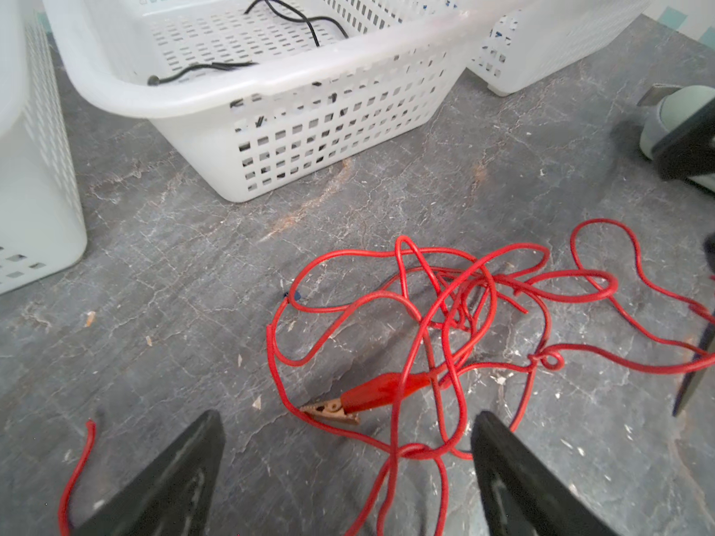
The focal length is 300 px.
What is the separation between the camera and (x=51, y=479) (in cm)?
13.7

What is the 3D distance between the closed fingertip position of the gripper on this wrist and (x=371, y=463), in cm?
7.3

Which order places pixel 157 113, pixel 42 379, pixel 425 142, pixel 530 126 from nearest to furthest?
pixel 157 113 < pixel 42 379 < pixel 425 142 < pixel 530 126

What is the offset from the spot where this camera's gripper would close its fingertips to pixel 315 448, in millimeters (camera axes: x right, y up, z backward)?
(-17, -37, -58)

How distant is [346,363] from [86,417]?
0.135 m

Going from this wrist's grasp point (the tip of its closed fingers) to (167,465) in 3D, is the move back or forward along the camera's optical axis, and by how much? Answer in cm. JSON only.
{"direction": "back", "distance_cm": 2.4}

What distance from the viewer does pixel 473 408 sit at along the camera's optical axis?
0.170 meters

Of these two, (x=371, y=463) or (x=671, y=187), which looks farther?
(x=671, y=187)

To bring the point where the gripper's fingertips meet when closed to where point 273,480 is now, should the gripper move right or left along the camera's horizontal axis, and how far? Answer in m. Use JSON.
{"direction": "left", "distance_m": 0.036}

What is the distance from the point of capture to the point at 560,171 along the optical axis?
10.35 inches

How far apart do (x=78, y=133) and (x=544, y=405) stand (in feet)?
1.247

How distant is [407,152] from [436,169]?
0.028 metres

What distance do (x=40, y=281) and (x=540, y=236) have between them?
1.105 ft

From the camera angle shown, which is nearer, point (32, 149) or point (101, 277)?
point (32, 149)

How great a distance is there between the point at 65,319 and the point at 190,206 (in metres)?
0.096

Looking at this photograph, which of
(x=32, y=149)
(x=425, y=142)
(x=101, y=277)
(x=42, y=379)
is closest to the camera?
(x=32, y=149)

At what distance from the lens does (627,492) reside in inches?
6.26

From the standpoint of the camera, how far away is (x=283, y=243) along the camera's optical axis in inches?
8.08

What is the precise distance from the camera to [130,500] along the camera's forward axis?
0.063 m

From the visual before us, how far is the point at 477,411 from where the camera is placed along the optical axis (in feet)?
0.555

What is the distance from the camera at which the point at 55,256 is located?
162 millimetres

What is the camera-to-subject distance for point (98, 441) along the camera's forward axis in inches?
5.72

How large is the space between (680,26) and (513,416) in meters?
0.609

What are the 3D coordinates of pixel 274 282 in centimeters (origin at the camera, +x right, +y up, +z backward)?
(-5.4, -0.9, -19.1)

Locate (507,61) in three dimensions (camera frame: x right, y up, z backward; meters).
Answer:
(0.135, 0.175, -0.272)

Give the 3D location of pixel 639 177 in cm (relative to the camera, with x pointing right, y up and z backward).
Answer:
(24.3, 7.3, -26.8)

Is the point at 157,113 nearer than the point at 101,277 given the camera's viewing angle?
Yes
